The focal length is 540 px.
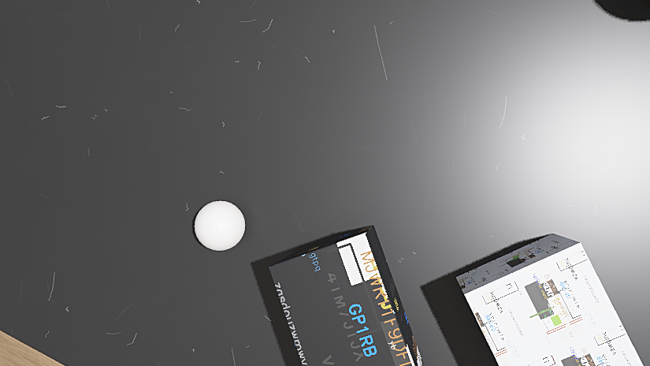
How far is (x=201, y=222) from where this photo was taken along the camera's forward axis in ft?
1.386

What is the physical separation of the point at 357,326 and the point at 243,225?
127mm

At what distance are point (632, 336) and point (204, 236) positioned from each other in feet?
1.094

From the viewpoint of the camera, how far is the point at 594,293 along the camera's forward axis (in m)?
0.347

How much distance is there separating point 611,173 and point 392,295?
0.192 meters

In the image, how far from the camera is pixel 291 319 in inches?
14.68

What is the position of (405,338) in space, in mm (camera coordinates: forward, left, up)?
(369, -54, -105)

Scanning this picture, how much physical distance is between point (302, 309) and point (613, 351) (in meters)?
0.202

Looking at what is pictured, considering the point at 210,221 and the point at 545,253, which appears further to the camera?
the point at 210,221

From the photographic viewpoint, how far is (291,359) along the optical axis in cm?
44.9

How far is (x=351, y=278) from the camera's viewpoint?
0.367 m

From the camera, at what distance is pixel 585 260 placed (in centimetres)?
34.8

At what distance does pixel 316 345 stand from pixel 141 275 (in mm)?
184

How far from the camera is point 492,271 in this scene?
38.6 cm

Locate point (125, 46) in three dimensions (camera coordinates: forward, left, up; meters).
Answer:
(0.473, 0.173, 0.118)

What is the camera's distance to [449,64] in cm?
43.0

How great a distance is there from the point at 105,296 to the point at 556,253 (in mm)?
366

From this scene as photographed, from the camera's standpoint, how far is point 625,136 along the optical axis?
0.409 metres

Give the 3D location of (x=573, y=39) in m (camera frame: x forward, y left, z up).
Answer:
(0.415, -0.191, 0.111)
